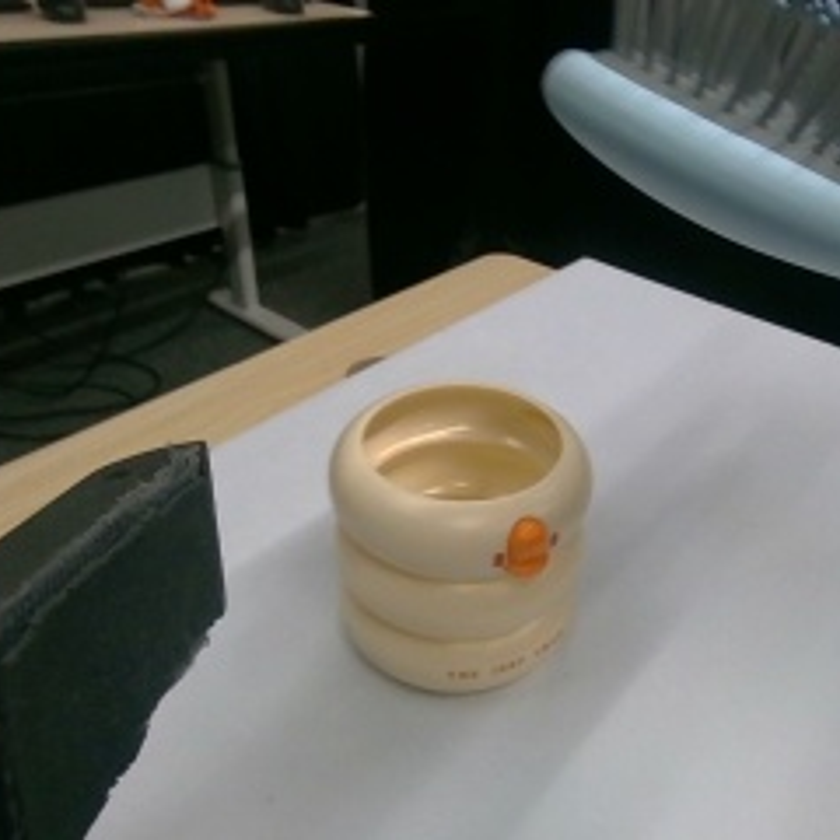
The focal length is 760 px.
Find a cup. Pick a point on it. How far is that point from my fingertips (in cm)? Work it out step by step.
Where the fingertips would meet: at (590, 463), depth ≈ 11.2 cm
Cup: at (460, 533), depth ≈ 25.9 cm
Ahead = object depth - fingertip depth = 25.9 - 11.2 = 14.7 cm
Right of the fingertips ≈ -3.0 cm
Down from the fingertips ≈ 3.3 cm
Distance = √(ahead² + right² + down²) = √(14.7² + (-3.0)² + 3.3²) = 15.4 cm
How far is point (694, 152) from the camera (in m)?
0.123
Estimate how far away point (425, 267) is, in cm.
160.9
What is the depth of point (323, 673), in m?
0.315
